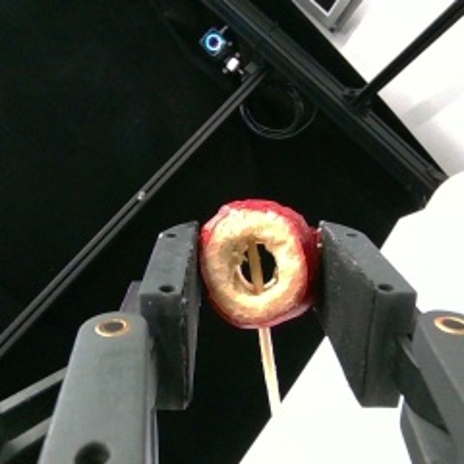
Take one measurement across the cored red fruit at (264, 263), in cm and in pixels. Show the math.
Real span ≈ 2.7 cm
Endpoints: (202, 263), (316, 263)
Apparent span = 316 - 202 = 114 px
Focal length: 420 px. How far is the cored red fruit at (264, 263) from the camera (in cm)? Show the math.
Distance = focal length * real span / apparent span = 420 * 2.7 / 114 = 9.9 cm
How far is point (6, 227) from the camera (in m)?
1.19
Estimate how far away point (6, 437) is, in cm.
6.0
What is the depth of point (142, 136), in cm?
134.3
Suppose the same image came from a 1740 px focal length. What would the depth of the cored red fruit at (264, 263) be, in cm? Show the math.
Distance = focal length * real span / apparent span = 1740 * 2.7 / 114 = 41.2 cm
